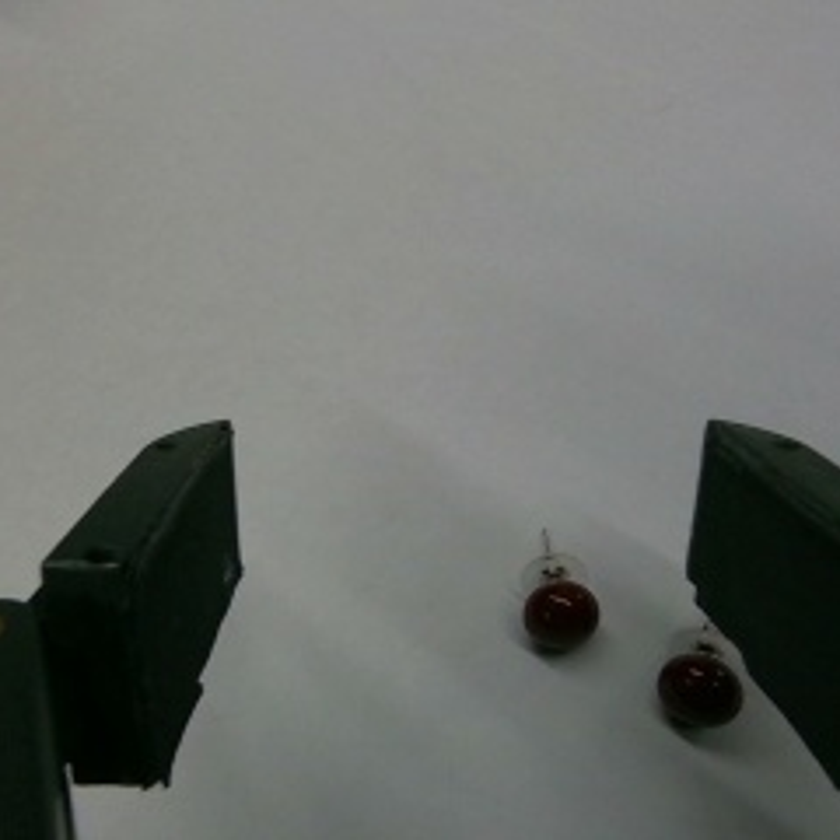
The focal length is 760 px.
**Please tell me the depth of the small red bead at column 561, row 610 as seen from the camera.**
About 116 mm.

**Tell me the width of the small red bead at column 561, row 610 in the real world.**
About 11 mm.

